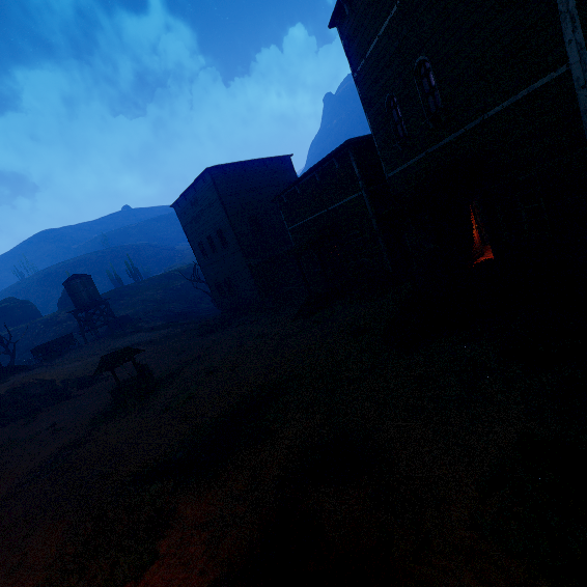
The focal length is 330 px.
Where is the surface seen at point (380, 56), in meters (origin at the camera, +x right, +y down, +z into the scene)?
(2.89, -7.89, 11.11)

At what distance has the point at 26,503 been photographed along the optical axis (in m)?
9.42

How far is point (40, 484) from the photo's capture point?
10.3 m

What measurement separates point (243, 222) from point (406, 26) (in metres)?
17.5

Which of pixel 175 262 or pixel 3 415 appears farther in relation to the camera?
pixel 175 262

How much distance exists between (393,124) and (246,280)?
55.2 feet

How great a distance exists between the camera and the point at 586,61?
577cm

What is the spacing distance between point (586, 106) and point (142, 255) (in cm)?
8607

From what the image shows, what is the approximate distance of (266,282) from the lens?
25926 millimetres

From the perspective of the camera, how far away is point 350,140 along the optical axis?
53.0ft

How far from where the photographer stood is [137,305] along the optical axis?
152ft

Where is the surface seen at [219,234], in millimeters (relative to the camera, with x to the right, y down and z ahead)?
(-5871, -4622, 26685)

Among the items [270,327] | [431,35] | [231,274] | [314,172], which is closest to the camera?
[431,35]

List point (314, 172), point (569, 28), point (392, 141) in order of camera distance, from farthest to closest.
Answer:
point (314, 172)
point (392, 141)
point (569, 28)

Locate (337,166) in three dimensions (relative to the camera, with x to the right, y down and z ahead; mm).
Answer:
(2129, -6111, 16049)

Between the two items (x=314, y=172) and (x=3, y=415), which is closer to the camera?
(x=314, y=172)

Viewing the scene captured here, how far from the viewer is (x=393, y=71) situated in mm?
10715

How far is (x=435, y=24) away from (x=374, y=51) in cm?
320

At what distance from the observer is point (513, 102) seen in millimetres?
7239

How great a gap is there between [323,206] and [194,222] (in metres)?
14.6

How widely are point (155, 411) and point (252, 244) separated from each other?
615 inches

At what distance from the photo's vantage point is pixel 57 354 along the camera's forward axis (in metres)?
31.1

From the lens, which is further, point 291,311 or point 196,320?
point 196,320
